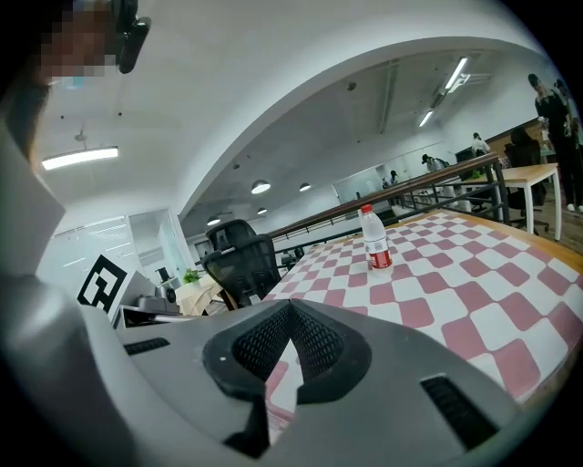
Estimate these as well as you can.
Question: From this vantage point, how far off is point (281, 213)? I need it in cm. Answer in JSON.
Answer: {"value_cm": 617.0}

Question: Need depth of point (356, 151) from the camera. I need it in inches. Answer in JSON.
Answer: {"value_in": 168.8}

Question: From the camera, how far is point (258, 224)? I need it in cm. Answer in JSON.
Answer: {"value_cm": 616.1}

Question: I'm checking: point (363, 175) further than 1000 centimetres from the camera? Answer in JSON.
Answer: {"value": false}

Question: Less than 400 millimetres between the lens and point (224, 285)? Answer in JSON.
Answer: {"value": false}

